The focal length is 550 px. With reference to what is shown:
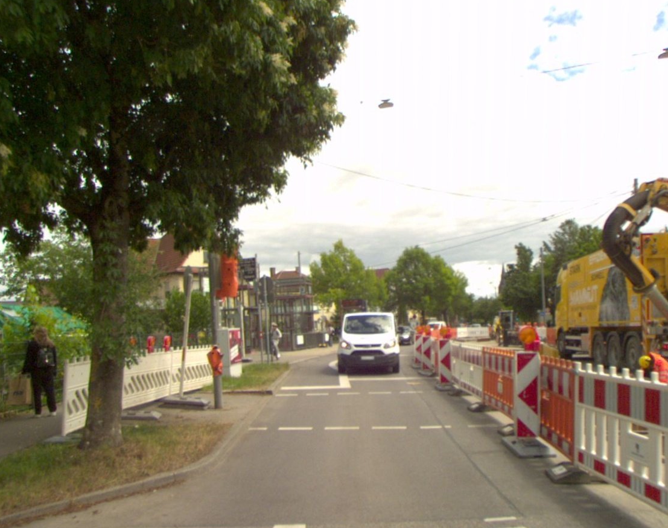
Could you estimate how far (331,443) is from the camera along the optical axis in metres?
7.51

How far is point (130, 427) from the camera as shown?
8.68 metres

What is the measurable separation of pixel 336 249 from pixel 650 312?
169 ft

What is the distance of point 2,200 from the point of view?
431 centimetres

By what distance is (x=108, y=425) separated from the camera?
232 inches

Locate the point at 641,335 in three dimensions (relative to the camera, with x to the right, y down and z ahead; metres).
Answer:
(7.77, 1.81, 13.44)

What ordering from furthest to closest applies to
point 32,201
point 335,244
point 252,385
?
point 335,244
point 252,385
point 32,201

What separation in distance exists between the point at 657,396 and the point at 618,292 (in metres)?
4.39

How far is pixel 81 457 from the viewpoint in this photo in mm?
5743

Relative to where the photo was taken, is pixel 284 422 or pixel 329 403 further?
pixel 329 403

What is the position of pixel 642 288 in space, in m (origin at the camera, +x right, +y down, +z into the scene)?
(6.43, 0.53, 11.17)

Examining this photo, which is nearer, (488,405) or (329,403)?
(488,405)

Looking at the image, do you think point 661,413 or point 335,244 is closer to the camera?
point 661,413

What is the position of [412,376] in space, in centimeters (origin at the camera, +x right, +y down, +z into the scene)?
(258, 363, 1719)

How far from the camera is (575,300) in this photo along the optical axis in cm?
1937

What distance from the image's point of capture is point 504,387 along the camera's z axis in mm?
7833

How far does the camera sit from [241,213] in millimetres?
9522

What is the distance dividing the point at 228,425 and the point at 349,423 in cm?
213

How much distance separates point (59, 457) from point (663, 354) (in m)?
12.6

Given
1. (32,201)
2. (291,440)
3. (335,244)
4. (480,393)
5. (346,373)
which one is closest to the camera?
(32,201)

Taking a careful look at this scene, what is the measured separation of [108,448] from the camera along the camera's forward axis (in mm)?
5862

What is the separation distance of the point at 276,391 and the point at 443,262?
182 ft

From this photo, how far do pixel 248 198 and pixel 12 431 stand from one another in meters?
5.37
